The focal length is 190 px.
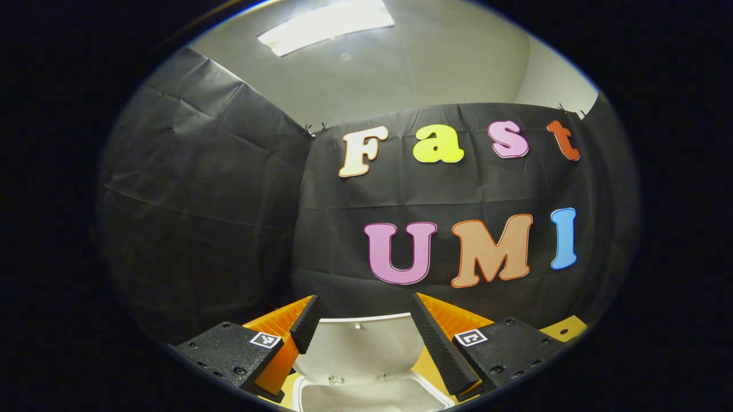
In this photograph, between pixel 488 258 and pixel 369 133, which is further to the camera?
pixel 369 133

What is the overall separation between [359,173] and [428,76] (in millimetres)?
1739

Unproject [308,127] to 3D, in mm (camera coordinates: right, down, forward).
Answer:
(-378, -593, 1043)

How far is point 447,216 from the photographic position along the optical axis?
62.1cm

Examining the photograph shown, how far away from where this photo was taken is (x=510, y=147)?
547mm

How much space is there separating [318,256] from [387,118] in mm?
880

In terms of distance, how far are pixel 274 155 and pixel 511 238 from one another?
3.555ft

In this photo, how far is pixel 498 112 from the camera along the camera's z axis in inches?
23.41

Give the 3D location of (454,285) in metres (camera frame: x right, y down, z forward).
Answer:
(0.323, 0.325, 0.547)

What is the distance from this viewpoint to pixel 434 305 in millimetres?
116

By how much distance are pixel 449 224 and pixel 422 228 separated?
10.1cm

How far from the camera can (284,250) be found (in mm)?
817

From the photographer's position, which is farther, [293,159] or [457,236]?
[293,159]

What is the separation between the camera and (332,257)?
0.782 m

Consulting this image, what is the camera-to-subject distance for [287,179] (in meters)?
0.865

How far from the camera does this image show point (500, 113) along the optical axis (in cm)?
58.8

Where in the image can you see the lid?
[358, 349]

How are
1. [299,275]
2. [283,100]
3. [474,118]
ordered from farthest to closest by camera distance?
[283,100] → [299,275] → [474,118]
